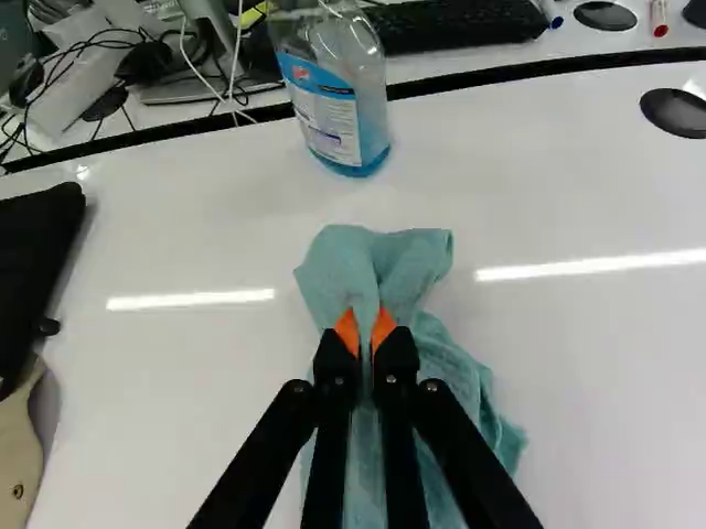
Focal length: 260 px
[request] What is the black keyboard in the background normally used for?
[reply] Typing on a computer
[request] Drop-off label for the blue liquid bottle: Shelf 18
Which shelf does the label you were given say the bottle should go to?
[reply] Shelf 18
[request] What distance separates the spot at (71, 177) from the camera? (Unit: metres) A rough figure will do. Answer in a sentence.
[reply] In this image, the depth of the spot at (71, 177) is roughly 0.38 meters.
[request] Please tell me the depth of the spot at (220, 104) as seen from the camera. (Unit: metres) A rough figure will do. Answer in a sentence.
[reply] The estimated depth of the spot at (220, 104) from the camera is 0.40 meters.
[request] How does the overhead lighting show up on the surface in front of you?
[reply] It shows up as bright white streaks reflected in the glossy surface.
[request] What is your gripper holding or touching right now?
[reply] A teal cloth
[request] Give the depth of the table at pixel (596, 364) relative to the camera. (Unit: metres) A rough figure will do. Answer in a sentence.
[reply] From the lens, the table at pixel (596, 364) is about 0.21 meters away.
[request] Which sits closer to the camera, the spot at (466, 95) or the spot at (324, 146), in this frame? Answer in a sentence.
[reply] In this photo, of the spot at (466, 95) and the spot at (324, 146), the one closer to the camera is the spot at (324, 146).
